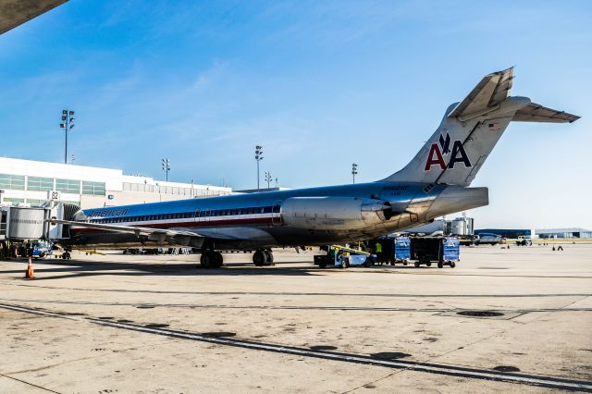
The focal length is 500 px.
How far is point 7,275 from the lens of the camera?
21906 millimetres

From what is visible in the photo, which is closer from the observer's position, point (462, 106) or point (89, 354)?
point (89, 354)

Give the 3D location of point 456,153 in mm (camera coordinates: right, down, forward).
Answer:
(6647, -1820, 20625)

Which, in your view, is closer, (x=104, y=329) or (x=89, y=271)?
(x=104, y=329)

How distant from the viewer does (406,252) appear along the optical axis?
3039 cm

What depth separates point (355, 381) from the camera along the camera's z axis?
17.6 feet

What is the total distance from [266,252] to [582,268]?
674 inches

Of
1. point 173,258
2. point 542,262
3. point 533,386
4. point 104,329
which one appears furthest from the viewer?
point 173,258

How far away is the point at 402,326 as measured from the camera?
8.73 meters

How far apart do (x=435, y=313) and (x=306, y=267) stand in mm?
18076

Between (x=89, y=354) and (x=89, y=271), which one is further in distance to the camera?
(x=89, y=271)

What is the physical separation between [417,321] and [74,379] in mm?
5971

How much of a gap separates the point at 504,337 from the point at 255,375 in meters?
4.20

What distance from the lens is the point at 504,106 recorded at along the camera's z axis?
1877cm

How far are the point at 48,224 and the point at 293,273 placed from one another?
19958 millimetres

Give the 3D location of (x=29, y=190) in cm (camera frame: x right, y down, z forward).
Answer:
(-3297, -86, 6153)

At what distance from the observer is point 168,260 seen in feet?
128

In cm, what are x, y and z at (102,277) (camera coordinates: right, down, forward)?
(-802, 335, 2061)

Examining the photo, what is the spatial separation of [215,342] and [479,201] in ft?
48.3

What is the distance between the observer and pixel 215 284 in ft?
55.9

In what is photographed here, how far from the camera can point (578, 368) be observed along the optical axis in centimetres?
579

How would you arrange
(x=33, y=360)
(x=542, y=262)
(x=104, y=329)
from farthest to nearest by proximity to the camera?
(x=542, y=262), (x=104, y=329), (x=33, y=360)

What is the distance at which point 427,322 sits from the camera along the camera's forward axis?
29.8 feet
